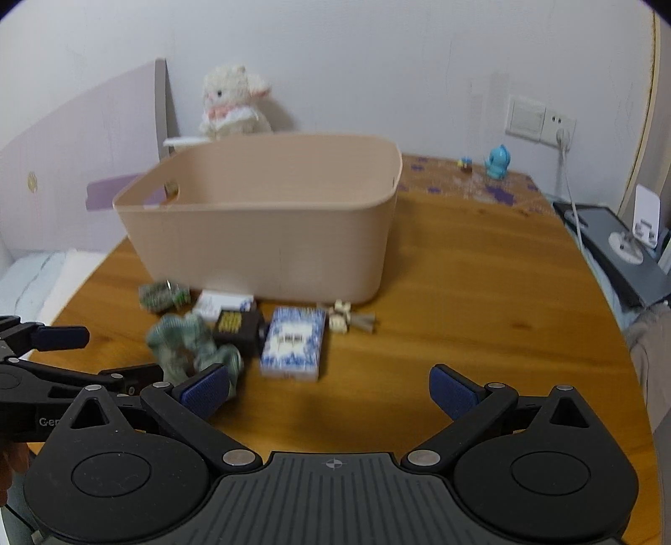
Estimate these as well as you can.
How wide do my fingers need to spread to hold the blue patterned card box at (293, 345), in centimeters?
4.9 centimeters wide.

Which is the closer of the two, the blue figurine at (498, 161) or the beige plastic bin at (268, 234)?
That's the beige plastic bin.

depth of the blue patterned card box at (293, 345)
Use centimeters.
It's roughly 25.6 centimeters from the lens.

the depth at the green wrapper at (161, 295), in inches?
Its depth is about 11.7 inches.

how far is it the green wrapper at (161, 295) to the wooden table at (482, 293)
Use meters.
About 0.349 meters apart.

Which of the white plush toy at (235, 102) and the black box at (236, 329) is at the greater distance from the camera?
Farther: the white plush toy

